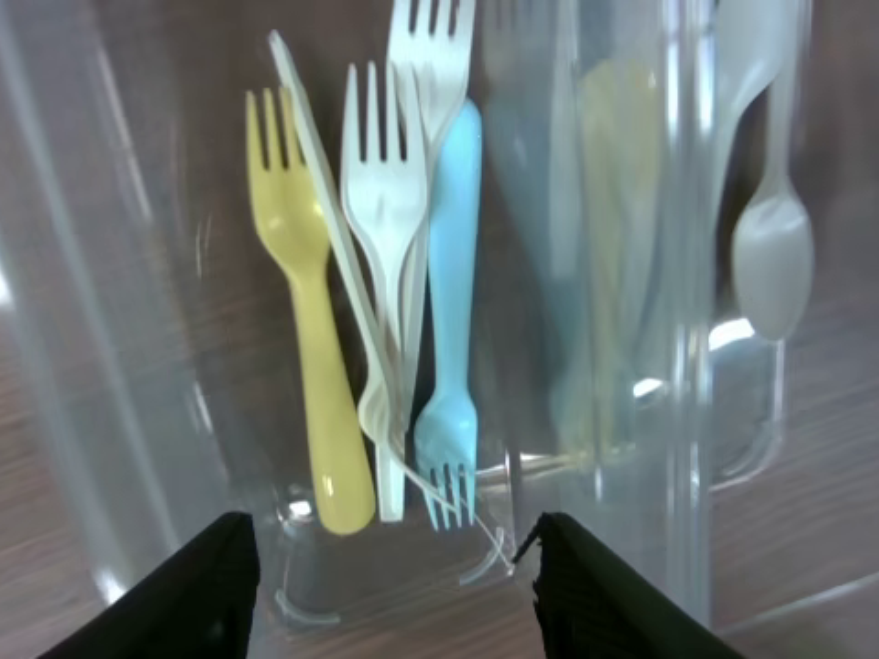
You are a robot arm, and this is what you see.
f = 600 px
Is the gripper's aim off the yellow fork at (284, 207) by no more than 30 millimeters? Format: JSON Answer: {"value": false}
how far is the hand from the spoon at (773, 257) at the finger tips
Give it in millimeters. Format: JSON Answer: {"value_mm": 216}
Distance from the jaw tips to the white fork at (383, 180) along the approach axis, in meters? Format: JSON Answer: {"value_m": 0.126}
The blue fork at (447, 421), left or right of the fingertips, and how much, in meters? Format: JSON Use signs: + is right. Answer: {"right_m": 0.018}
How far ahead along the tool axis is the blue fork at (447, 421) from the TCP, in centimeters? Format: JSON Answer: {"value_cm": 12.0}
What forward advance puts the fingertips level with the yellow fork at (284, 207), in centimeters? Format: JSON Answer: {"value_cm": 11.8}
